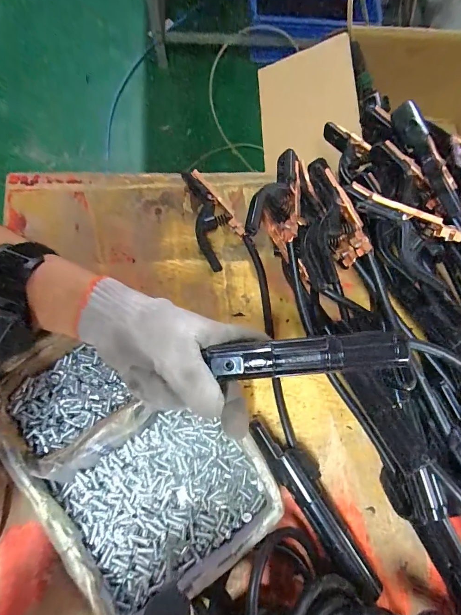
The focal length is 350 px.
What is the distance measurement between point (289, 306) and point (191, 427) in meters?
0.172

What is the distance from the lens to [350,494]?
345 millimetres

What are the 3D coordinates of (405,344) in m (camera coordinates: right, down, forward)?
(0.138, 0.030, 0.265)

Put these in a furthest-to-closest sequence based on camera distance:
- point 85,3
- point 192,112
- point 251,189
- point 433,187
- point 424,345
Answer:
1. point 192,112
2. point 85,3
3. point 251,189
4. point 433,187
5. point 424,345

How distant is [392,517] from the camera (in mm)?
340

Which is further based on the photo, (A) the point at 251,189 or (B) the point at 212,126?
(B) the point at 212,126

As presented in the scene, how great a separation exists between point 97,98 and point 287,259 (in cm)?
117.2

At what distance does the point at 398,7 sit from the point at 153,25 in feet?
3.808

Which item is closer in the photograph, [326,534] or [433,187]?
[326,534]

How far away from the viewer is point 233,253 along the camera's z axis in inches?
16.28

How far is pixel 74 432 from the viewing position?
1.073ft

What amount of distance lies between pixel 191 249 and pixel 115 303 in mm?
155

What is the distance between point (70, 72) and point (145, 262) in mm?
1122

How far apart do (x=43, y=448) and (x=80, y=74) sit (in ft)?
4.160

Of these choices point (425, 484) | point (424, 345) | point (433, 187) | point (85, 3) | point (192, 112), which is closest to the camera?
point (424, 345)

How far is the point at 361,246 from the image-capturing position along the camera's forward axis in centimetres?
35.1

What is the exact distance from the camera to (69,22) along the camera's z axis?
113.9cm

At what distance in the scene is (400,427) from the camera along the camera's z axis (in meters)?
0.318

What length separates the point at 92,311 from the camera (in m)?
0.280

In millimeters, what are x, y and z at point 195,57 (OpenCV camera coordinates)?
(-116, -855, 1282)

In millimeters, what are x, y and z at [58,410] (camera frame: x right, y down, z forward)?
(-160, 98, 332)

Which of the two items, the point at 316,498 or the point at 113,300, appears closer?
the point at 113,300

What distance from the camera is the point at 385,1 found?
5.220ft
